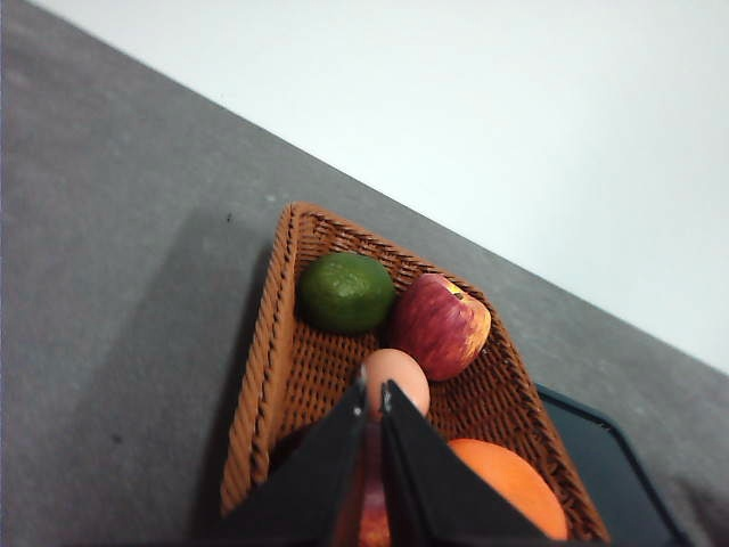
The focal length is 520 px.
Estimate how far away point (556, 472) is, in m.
0.301
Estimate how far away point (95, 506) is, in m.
0.210
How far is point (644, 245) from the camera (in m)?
0.835
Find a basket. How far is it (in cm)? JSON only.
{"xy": [300, 367], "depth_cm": 32.7}
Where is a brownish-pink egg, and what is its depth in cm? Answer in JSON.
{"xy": [383, 365], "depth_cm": 31.6}
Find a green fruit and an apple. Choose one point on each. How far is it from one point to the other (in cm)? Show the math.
Green fruit: pixel (345, 287), depth ~ 34.5 cm
Apple: pixel (439, 324), depth ~ 35.6 cm
Difference across the image ~ 6.9 cm
Depth difference = 35.6 - 34.5 = 1.1 cm
Distance = sqrt(difference across the image**2 + depth difference**2) = sqrt(6.9**2 + 1.1**2) = 7.0 cm
